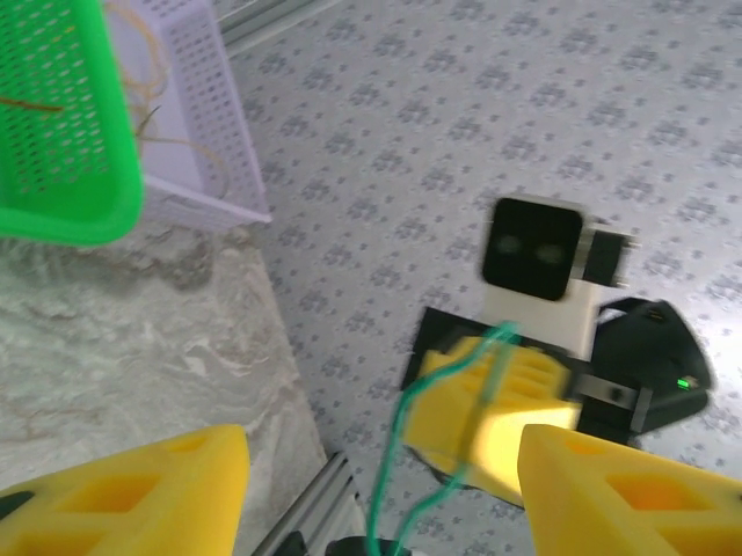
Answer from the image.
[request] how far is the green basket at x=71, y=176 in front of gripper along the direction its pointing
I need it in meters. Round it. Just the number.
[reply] 0.26
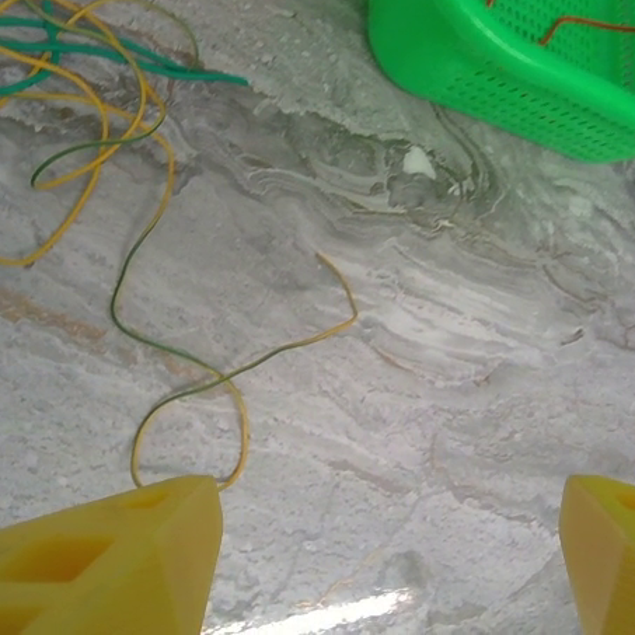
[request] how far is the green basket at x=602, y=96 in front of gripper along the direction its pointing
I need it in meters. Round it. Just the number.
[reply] 0.19
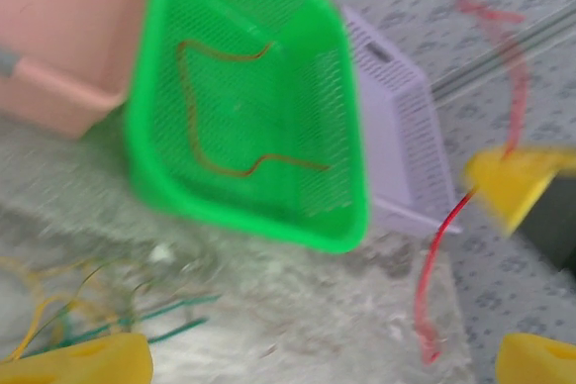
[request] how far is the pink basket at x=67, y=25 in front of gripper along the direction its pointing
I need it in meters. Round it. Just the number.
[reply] 0.32
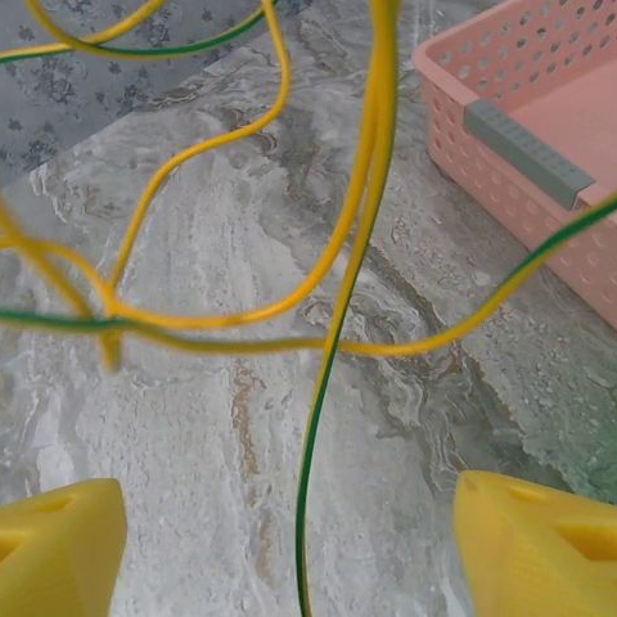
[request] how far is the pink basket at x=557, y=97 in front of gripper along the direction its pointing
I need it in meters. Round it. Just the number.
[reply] 0.33
